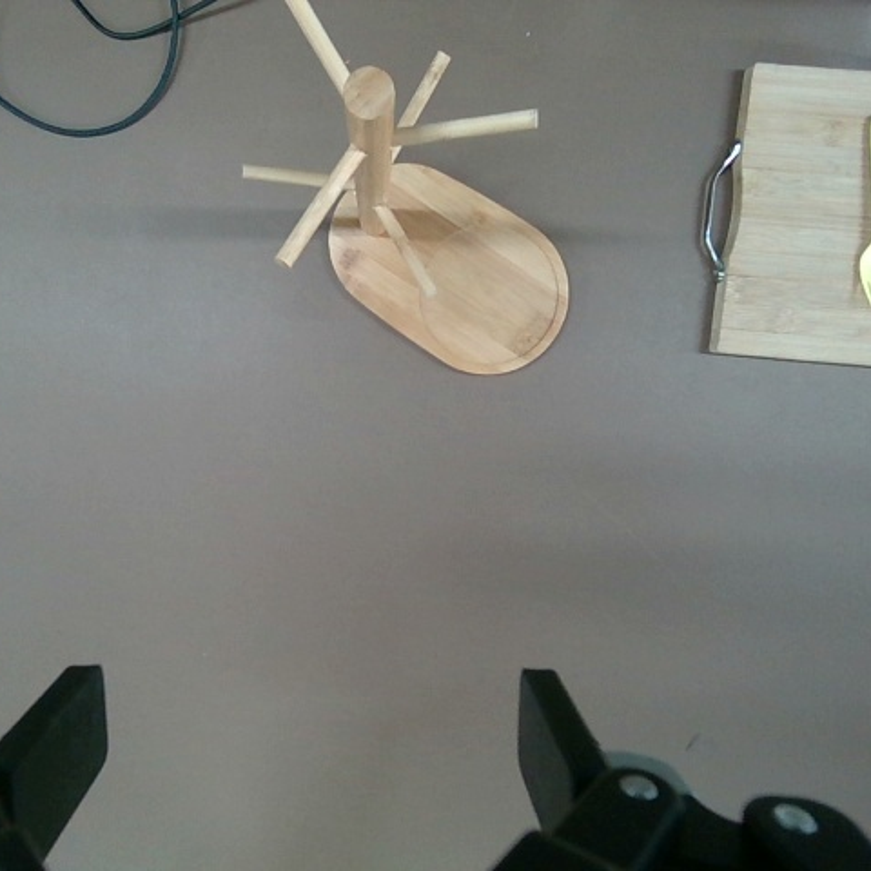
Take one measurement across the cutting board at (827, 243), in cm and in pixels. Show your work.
Real span ~ 24.0 cm
Opposite edges: (819, 361), (840, 69)
Span in the image = sqrt((840 - 819)**2 + (361 - 69)**2) = 293 px
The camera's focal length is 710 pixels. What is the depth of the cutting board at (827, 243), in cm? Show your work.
Depth = focal length * real span / span in the image = 710 * 24.0 / 293 = 58.2 cm
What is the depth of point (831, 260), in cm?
59.1
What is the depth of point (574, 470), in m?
0.63
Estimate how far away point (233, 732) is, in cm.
66.2
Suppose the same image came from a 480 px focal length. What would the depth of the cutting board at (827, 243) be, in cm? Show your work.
Depth = focal length * real span / span in the image = 480 * 24.0 / 293 = 39.3 cm
